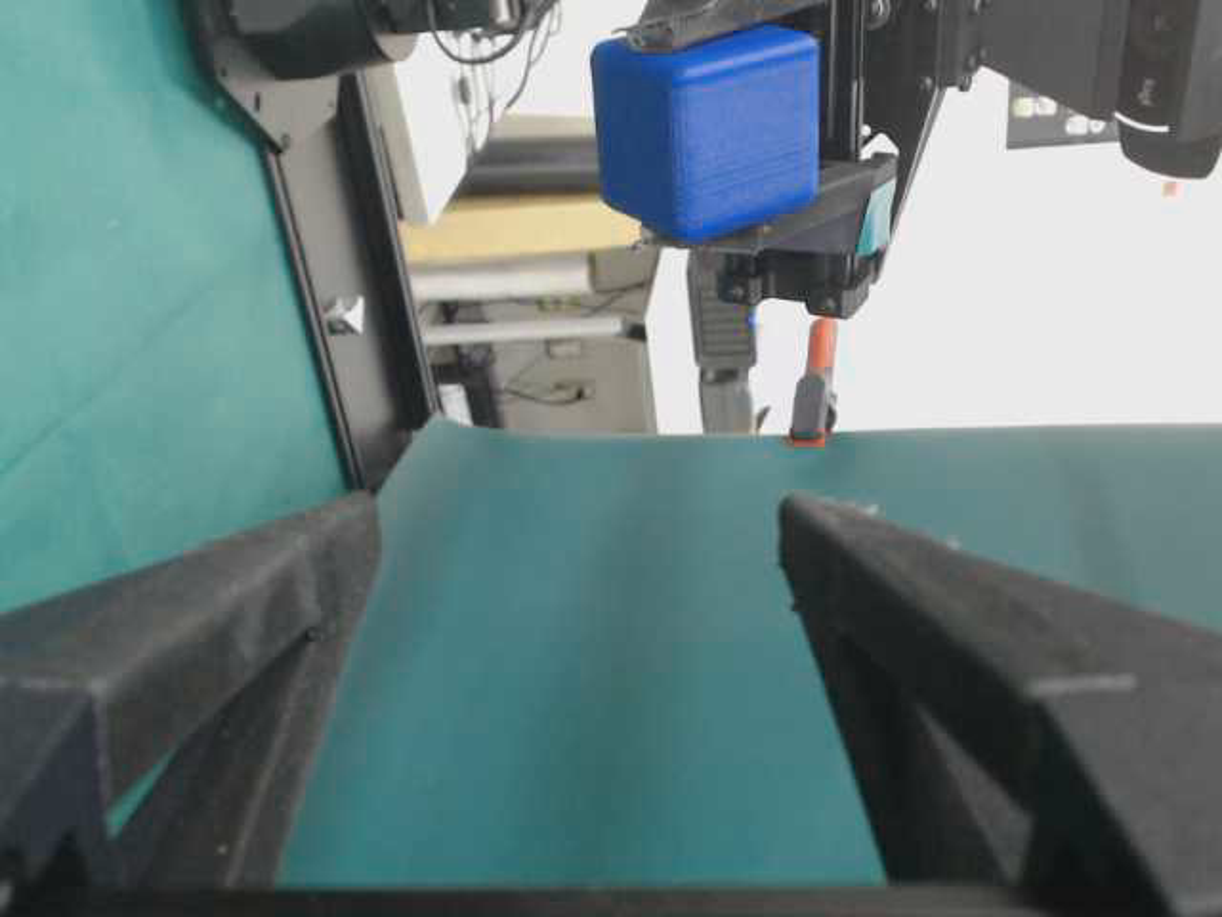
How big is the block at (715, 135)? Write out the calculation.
Physical size ≈ 5.1 cm
Opposite edges: (598, 146), (820, 126)
Size in the image = √((820 − 598)² + (146 − 126)²) = 223 px
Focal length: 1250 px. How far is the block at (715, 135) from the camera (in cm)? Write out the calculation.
Depth = focal length × physical size ÷ size in the image = 1250 × 5.1 ÷ 223 = 28.6 cm
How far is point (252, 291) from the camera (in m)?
0.666
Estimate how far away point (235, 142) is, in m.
0.652
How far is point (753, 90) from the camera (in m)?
0.269
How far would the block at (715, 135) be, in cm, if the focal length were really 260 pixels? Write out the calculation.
Depth = focal length × physical size ÷ size in the image = 260 × 5.1 ÷ 223 = 5.9 cm
